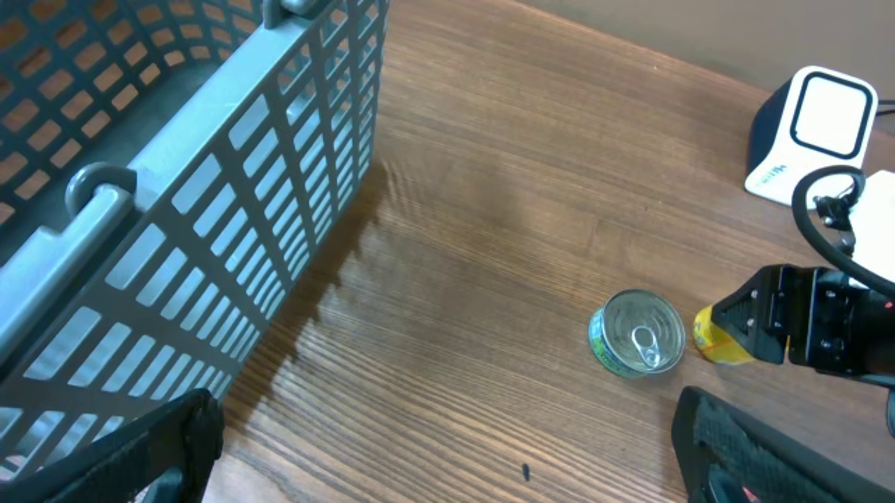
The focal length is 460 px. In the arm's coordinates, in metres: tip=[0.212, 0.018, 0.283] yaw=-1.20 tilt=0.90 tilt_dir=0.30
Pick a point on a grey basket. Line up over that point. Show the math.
Grey basket: pixel (188, 118)
Spot straight below the gripper: (409, 452)
Offset right in the picture ≈ -0.085 m
Offset up in the picture ≈ 0.094 m
Picture right, in the arm's axes = (cos(yaw), sin(yaw)) = (cos(-1.20), sin(-1.20)) = (0.362, -0.932)
Picture up, in the arm's axes = (-sin(yaw), cos(yaw)) = (0.932, 0.362)
Move = offset right × picture right + offset up × picture up = -0.085 × (0.362, -0.932) + 0.094 × (0.932, 0.362) = (0.057, 0.113) m
Goal = tip + move = (0.212, 0.018) + (0.057, 0.113) = (0.269, 0.131) m
Distance to move = √(0.057² + 0.113²) = 0.127 m
Lined up already (within 0.02 m)? 0.127 ≥ 0.02, so no
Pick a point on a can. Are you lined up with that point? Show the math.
Can: pixel (638, 336)
Spot straight below the gripper: (409, 452)
Offset right in the picture ≈ 0.192 m
Offset up in the picture ≈ 0.094 m
Picture right, in the arm's axes = (cos(yaw), sin(yaw)) = (cos(-1.20), sin(-1.20)) = (0.362, -0.932)
Picture up, in the arm's axes = (-sin(yaw), cos(yaw)) = (0.932, 0.362)
Move = offset right × picture right + offset up × picture up = 0.192 × (0.362, -0.932) + 0.094 × (0.932, 0.362) = (0.157, -0.145) m
Goal = tip + move = (0.212, 0.018) + (0.157, -0.145) = (0.369, -0.127) m
Distance to move = √(0.157² + (-0.145)²) = 0.214 m
Lined up (within 0.02 m)? 0.214 ≥ 0.02, so no
